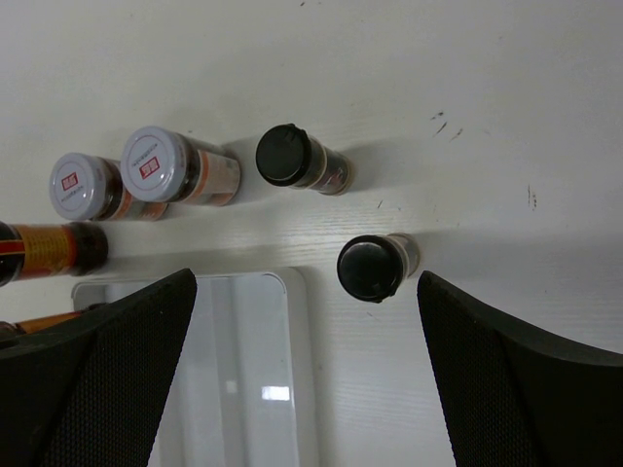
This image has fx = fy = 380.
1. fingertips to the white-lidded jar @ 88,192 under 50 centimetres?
Yes
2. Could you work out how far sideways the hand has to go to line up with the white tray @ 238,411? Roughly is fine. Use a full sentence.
The lateral move that lines the hand up with the white tray @ 238,411 is 8 centimetres to the left.
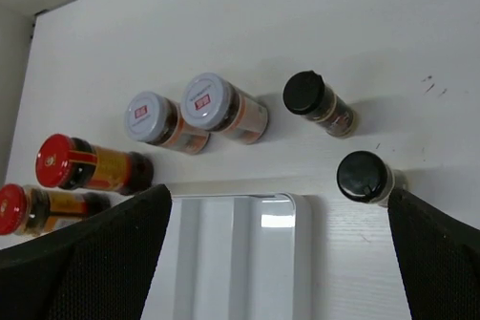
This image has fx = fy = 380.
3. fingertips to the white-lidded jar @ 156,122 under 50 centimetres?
Yes
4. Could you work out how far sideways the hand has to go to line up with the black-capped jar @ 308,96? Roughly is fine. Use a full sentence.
The lateral move that lines the hand up with the black-capped jar @ 308,96 is 2 centimetres to the right.
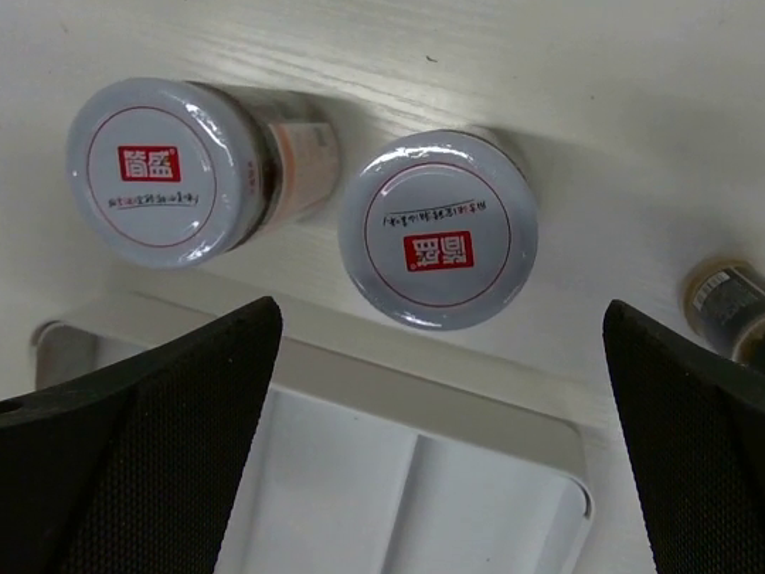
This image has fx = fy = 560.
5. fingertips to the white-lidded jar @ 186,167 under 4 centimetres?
No
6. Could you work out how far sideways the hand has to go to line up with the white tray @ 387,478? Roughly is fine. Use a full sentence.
The lateral move that lines the hand up with the white tray @ 387,478 is 3 centimetres to the left.
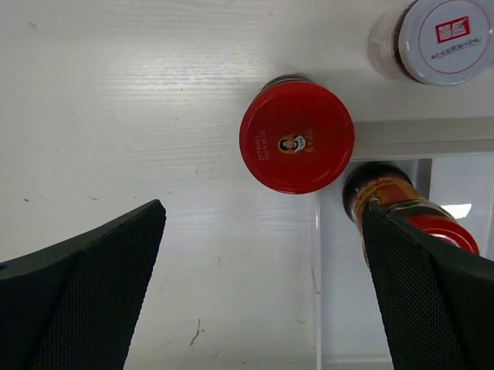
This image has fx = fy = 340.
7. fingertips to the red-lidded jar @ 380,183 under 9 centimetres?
No
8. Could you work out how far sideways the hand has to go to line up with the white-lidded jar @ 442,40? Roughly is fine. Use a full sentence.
The lateral move that lines the hand up with the white-lidded jar @ 442,40 is 11 centimetres to the right.
